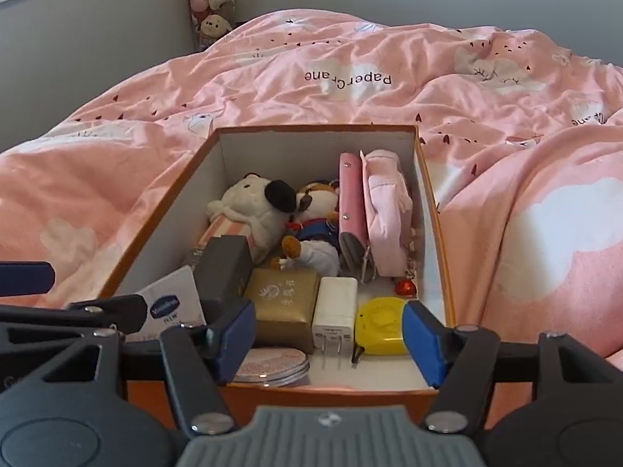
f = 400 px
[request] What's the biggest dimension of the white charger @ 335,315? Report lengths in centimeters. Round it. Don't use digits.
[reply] seven centimetres
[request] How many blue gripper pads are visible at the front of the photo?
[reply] There are two blue gripper pads visible.
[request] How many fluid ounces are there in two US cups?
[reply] 16 US fluid ounces
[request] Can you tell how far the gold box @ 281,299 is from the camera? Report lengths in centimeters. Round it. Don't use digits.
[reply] thirty-one centimetres
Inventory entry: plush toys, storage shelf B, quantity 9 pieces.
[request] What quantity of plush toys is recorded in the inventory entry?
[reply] The recorded quantity is 9 pieces.
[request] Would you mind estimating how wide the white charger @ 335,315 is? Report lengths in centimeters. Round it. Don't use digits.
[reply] three centimetres
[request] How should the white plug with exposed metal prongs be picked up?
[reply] It should be grasped by its plastic body so that the metal prongs are not bent.
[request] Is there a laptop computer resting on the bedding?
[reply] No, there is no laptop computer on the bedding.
